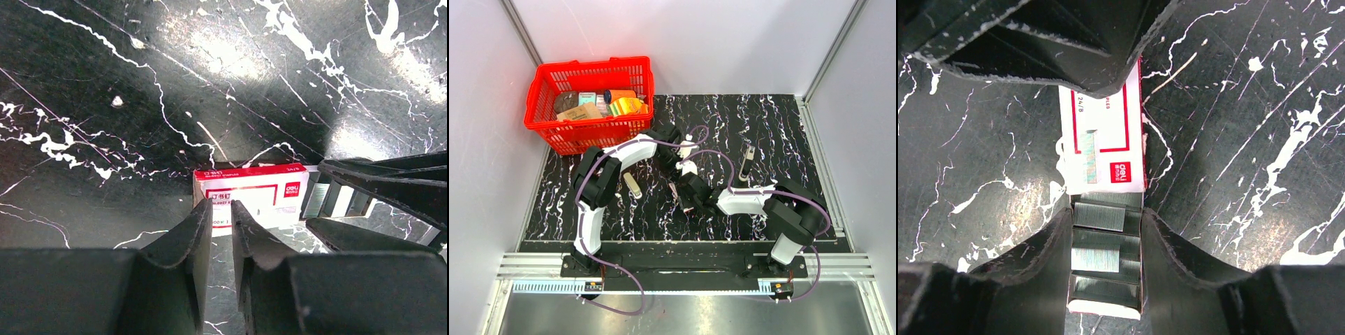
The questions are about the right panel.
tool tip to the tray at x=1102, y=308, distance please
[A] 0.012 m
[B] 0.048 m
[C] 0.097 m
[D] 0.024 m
B

